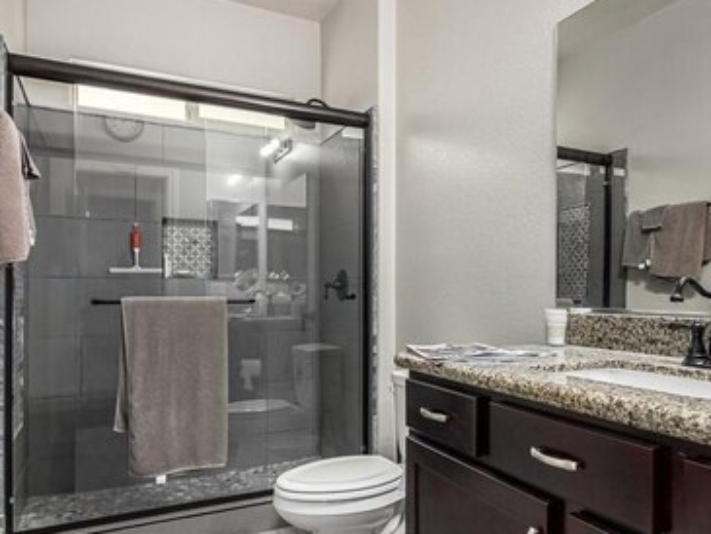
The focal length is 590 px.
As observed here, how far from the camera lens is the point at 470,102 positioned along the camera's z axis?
217cm

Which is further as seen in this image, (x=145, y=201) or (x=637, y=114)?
(x=145, y=201)

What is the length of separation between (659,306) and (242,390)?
2.02 m

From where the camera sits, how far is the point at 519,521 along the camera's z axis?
3.51 ft

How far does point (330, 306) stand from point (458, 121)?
1.19 metres

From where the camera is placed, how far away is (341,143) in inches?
118

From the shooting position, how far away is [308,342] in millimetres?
3012

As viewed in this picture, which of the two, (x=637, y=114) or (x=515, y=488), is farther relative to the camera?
(x=637, y=114)

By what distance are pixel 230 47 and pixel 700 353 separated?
9.80ft

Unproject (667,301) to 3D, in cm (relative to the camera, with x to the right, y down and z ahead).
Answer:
(80, 9, 142)

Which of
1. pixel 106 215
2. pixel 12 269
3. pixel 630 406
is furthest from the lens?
pixel 106 215

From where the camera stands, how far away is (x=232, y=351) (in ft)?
9.43

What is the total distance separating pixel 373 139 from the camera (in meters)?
2.82

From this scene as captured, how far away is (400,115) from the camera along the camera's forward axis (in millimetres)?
2778

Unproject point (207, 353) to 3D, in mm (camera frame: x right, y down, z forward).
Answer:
(-631, 382, 2664)

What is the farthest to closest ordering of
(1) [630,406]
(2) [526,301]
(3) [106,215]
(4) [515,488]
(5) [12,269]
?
(3) [106,215]
(5) [12,269]
(2) [526,301]
(4) [515,488]
(1) [630,406]

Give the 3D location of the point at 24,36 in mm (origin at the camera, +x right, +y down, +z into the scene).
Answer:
(-1525, -1077, 3014)

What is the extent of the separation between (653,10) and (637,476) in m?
1.24

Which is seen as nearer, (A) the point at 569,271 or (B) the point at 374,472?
(A) the point at 569,271

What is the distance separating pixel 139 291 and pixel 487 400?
2.07m

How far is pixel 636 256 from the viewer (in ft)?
4.97

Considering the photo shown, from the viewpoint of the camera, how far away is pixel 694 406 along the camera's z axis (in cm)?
78

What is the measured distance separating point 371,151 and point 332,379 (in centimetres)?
114
